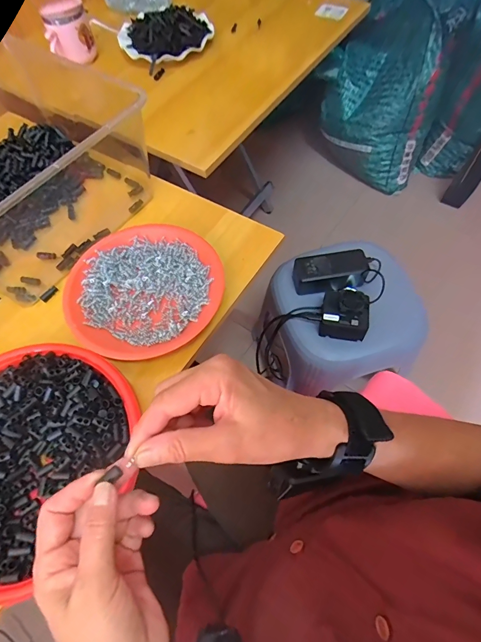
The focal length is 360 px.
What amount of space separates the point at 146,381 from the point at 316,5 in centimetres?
85.8

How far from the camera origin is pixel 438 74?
1.101 meters

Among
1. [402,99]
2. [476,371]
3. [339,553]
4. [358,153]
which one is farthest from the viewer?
[476,371]

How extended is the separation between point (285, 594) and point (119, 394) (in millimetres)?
238

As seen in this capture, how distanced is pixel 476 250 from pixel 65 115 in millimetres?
1409

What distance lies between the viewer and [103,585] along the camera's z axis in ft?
0.664

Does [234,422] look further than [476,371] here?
No

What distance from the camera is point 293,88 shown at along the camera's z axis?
3.606 ft

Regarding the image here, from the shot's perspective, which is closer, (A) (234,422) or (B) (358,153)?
(A) (234,422)

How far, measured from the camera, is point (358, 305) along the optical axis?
24.24 inches

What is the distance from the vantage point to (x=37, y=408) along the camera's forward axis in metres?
0.372

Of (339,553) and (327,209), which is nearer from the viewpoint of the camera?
(339,553)

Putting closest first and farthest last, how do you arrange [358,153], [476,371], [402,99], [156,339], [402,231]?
[156,339] < [402,99] < [358,153] < [402,231] < [476,371]

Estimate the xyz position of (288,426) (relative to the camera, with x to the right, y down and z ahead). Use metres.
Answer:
(0.031, 0.067, 0.227)

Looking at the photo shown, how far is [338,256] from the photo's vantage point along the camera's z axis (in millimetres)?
678

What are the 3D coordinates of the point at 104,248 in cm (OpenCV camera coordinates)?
(-18.0, -9.5, 47.9)

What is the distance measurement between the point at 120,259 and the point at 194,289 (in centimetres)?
11.3

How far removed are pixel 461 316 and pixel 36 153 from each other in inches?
65.13

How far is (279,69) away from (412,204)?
0.611 m

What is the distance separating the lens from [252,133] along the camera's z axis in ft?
4.142

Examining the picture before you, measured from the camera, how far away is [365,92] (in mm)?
1115

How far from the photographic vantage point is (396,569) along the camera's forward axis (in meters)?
0.244

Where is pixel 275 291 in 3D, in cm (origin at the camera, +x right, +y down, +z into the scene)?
(6.8, -5.6, 70.6)
